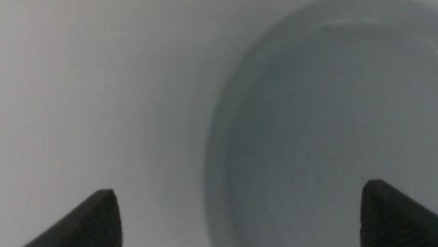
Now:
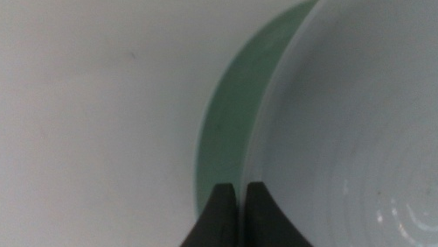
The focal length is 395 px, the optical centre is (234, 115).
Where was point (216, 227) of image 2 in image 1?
on the gripper
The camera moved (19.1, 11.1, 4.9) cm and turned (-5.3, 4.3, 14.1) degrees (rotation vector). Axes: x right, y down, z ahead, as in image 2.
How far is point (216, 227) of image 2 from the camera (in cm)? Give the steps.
Match in image 1: it moves with the camera, so can't triangulate
Depth ≈ 9.0 cm
